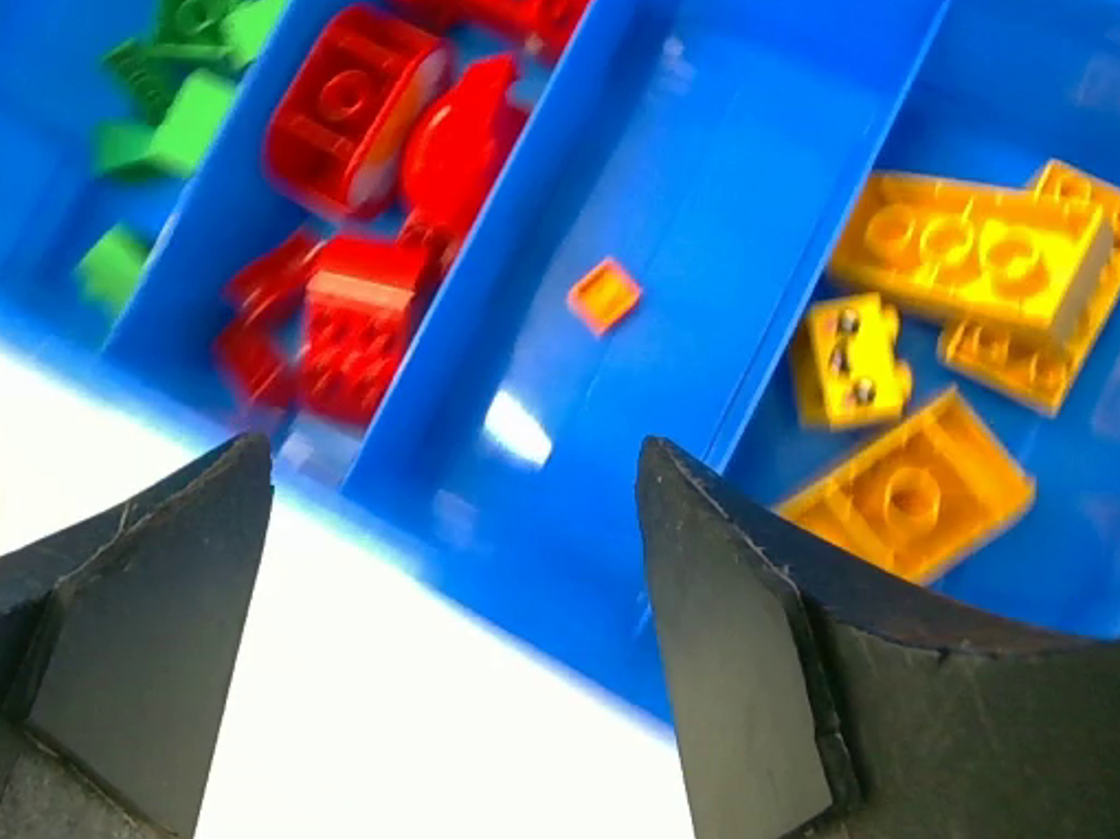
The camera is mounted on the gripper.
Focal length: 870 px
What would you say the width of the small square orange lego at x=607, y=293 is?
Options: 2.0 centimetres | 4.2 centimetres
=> 2.0 centimetres
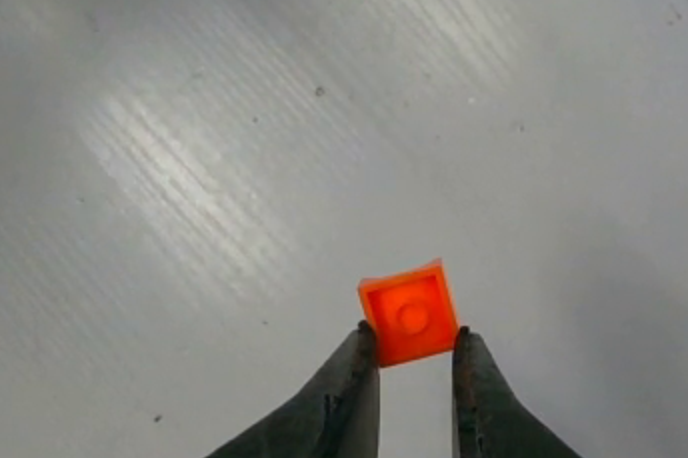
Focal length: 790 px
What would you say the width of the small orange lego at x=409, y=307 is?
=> 1.6 centimetres.
